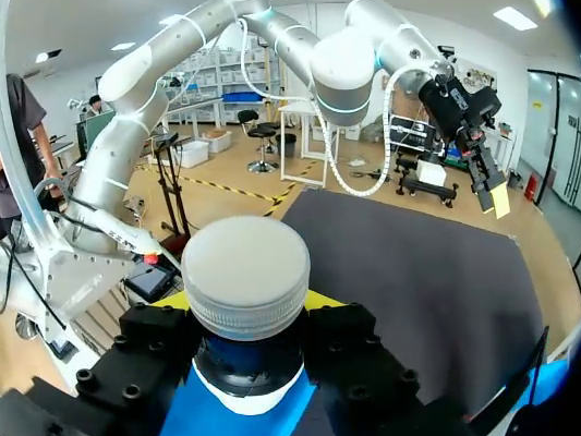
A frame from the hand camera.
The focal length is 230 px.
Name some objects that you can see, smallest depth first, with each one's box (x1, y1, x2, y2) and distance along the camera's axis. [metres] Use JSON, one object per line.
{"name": "white storage box", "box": [416, 160, 447, 186], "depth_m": 1.811}
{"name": "white table", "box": [279, 101, 340, 187], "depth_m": 1.930}
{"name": "black office chair", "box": [238, 110, 279, 173], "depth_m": 2.407}
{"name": "white storage box", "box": [173, 141, 209, 168], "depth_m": 2.669}
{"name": "black trash bin", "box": [276, 133, 296, 158], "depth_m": 2.691}
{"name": "white storage box", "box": [203, 131, 232, 154], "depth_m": 3.026}
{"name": "white table", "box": [161, 97, 226, 140], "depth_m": 3.128}
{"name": "white storage box", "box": [344, 124, 361, 141], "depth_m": 3.463}
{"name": "white storage box", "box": [247, 68, 266, 82], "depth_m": 3.754}
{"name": "white storage shelf", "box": [171, 35, 280, 123], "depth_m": 4.084}

